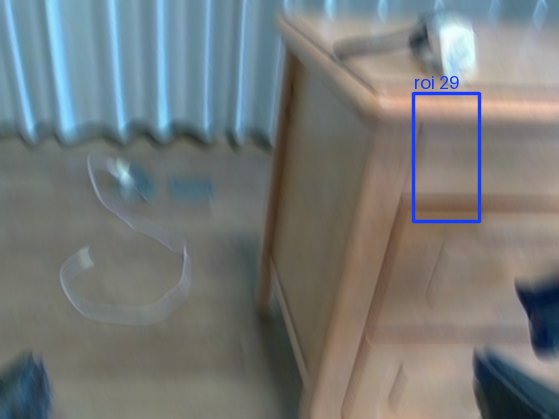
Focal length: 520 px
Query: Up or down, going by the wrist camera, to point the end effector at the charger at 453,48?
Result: Up.
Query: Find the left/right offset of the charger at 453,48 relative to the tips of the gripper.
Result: 18.5 cm to the right.
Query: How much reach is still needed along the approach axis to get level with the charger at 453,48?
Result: 35.6 cm.
